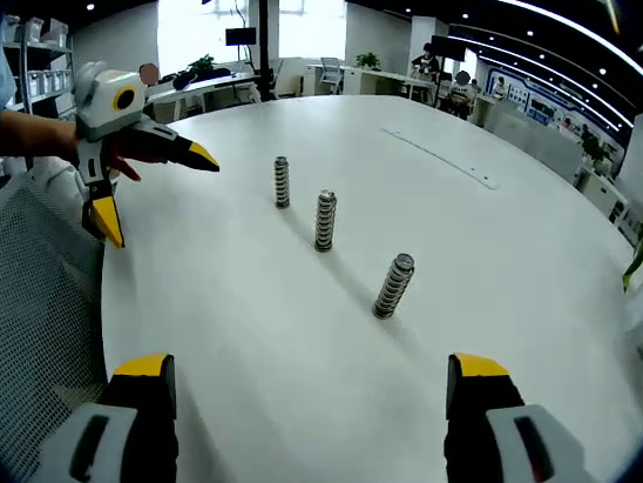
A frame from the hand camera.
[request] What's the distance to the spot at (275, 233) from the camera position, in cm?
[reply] 24.6 cm
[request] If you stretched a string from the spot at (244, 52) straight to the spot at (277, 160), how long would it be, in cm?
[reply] 458.4 cm
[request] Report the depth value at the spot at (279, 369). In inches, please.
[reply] 5.8 in
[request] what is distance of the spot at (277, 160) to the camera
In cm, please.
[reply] 24.1 cm
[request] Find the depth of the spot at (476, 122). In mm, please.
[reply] 3549 mm
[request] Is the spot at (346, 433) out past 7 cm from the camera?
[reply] yes
